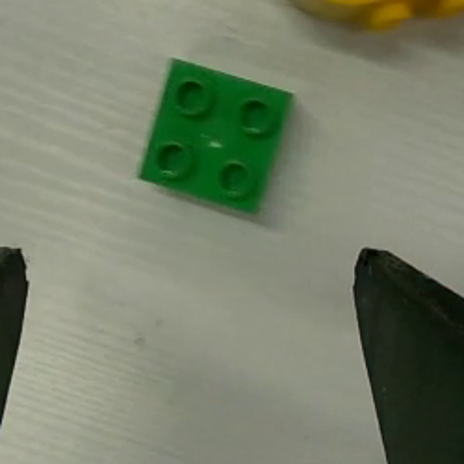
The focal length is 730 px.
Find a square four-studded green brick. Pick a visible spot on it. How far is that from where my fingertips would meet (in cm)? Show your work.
Where the fingertips would meet: at (186, 266), depth: about 14.9 cm
Square four-studded green brick: at (216, 134), depth: about 17.8 cm
Forward = object depth - fingertip depth = 17.8 - 14.9 = 2.9 cm
Right of the fingertips: about 0.7 cm
Down from the fingertips: about -2.8 cm
Straight-line distance = sqrt(forward^2 + right^2 + down^2) = sqrt(2.9^2 + 0.7^2 + (-2.8)^2) = 4.1 cm
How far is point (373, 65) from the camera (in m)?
0.192
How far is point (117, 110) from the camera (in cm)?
20.0
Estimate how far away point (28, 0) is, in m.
0.201
